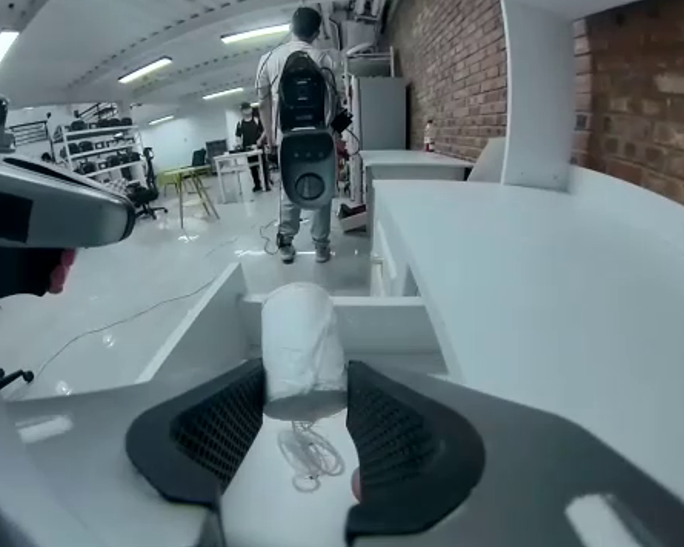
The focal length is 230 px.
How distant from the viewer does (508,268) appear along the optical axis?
21.0cm

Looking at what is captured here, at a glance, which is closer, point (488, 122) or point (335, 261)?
point (488, 122)

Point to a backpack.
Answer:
(308, 131)

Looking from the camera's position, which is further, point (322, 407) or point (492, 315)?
point (492, 315)

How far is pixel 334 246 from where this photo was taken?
200.6cm

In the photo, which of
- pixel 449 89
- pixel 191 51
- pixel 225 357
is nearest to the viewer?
pixel 225 357

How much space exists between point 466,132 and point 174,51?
15.346ft

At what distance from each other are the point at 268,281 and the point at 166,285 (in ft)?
2.722

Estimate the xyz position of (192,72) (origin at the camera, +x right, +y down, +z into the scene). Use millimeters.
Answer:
(-2979, -4156, 3170)

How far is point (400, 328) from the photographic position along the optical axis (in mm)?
256

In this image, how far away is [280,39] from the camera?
2883mm

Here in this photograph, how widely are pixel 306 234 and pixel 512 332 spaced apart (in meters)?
2.178

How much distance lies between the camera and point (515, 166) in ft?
1.717

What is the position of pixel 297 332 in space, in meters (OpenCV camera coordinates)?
(-0.022, 0.030, 0.112)

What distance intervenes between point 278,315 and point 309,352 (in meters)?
0.025

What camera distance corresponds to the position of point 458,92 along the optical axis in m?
1.158

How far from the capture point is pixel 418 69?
1.677m

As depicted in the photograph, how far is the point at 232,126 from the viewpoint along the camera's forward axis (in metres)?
3.974
